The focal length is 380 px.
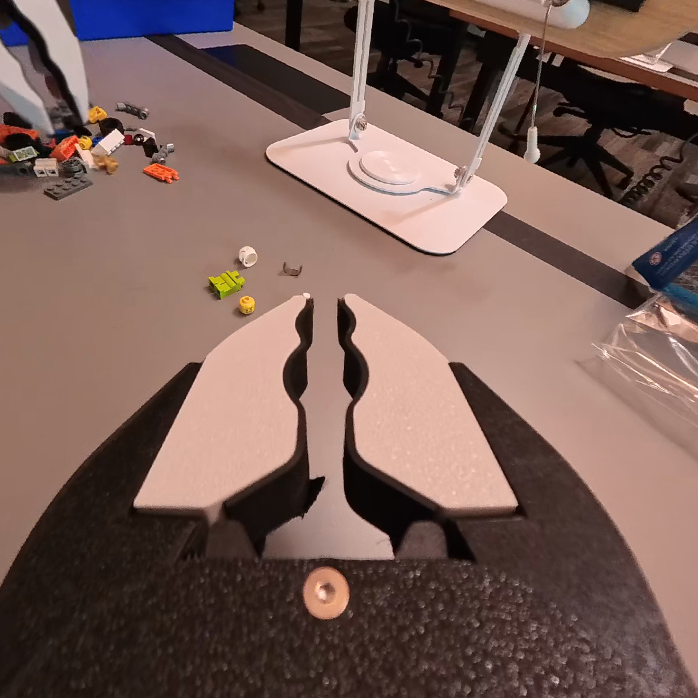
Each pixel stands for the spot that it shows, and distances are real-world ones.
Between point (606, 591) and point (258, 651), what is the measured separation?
0.157 ft

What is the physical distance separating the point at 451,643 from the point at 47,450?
20.4 cm

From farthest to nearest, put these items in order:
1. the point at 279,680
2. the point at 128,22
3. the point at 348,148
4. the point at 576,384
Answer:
the point at 128,22
the point at 348,148
the point at 576,384
the point at 279,680

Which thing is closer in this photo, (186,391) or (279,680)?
(279,680)

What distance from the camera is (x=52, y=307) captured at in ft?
0.74

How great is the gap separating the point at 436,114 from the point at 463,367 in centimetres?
222.7

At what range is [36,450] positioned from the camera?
6.97 inches

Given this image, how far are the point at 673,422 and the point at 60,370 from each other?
37.8 centimetres

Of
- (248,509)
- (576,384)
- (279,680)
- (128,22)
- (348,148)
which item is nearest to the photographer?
(279,680)

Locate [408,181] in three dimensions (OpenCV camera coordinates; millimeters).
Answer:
(58, -171, 378)

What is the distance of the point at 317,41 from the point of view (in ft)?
9.72

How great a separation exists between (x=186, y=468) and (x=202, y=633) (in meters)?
0.03

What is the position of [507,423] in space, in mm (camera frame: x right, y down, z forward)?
(32, 15, 82)

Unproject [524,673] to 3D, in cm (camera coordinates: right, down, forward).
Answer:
(1.9, 3.6, 4.7)

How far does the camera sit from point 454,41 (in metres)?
1.67

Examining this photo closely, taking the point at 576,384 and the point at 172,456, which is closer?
the point at 172,456

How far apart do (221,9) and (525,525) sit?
810 millimetres

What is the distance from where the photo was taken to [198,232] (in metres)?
0.29

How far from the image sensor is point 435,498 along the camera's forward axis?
68 millimetres

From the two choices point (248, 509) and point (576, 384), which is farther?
point (576, 384)

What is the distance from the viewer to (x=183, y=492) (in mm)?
66

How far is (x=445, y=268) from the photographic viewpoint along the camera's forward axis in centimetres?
32.2

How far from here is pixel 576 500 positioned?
0.07 metres
